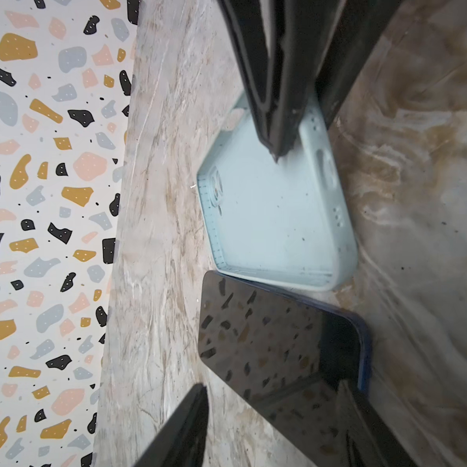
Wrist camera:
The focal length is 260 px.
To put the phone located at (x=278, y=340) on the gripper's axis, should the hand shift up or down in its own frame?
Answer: down
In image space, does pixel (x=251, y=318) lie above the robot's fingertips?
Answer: yes
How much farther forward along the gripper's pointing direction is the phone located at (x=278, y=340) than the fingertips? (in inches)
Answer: 2.2 inches
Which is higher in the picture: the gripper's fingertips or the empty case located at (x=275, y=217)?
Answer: the empty case located at (x=275, y=217)
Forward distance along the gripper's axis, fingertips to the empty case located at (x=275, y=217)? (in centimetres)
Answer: 5.8 centimetres
